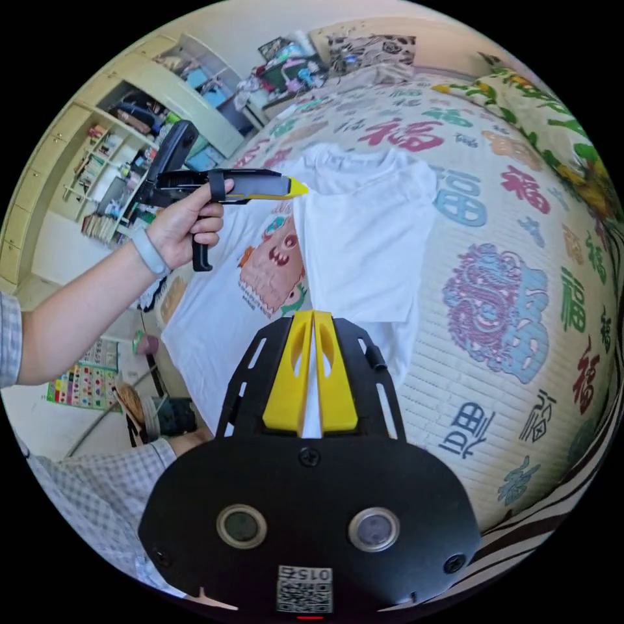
What distance separates pixel [182, 408] from the camera? 101.5 cm
Can you tell how far pixel [385, 189] is from the camera? 24.7 cm
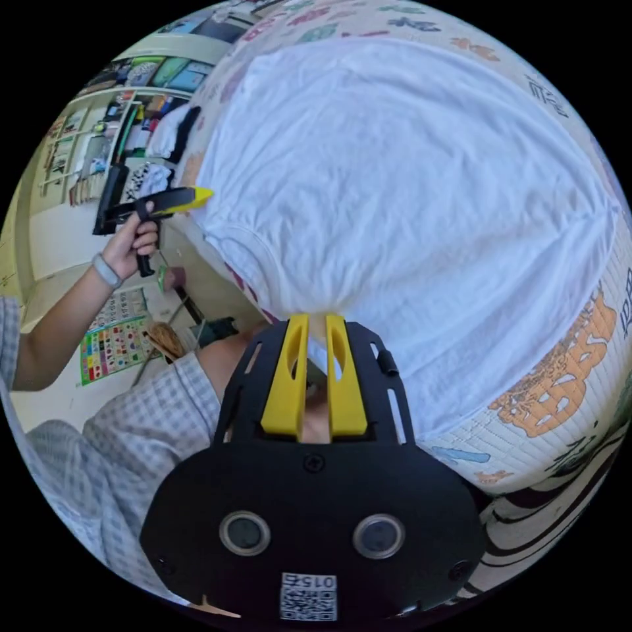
What distance separates pixel [165, 260] from the camera? 186.4 cm
Can you tell how far pixel [453, 449] is from the camera? 14.6 cm
